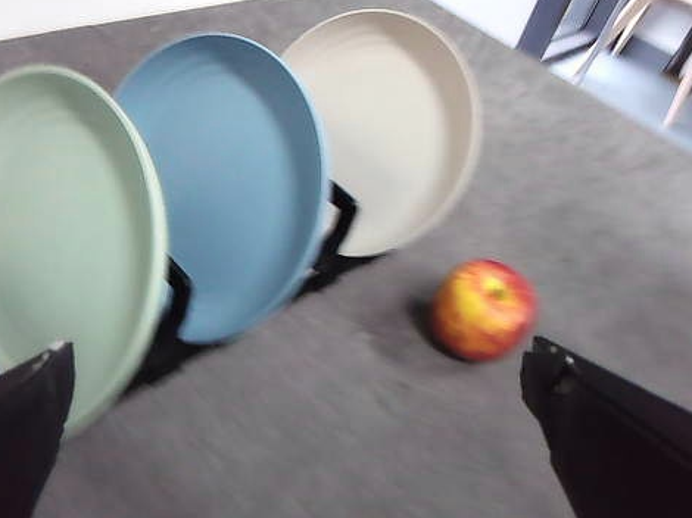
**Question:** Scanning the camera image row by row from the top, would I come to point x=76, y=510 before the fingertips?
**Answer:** No.

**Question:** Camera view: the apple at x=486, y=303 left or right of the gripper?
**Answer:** I'd say right.

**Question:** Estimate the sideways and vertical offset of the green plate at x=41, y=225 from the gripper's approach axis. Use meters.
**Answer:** The gripper should go 0.154m left and 0.066m down.

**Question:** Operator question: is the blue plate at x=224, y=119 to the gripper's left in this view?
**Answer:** yes

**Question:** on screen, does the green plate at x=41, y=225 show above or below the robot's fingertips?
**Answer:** The green plate at x=41, y=225 appears above the robot's fingertips in the photo.

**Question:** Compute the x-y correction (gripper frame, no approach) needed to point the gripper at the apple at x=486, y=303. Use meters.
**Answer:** Shift 0.131m right and 0.146m down.

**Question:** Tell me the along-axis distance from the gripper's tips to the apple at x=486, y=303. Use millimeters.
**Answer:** Looks like 311mm.

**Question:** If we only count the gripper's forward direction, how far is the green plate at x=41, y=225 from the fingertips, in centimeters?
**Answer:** Roughly 25.7cm.

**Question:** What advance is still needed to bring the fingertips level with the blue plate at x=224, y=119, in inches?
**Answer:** It's 13.2in.

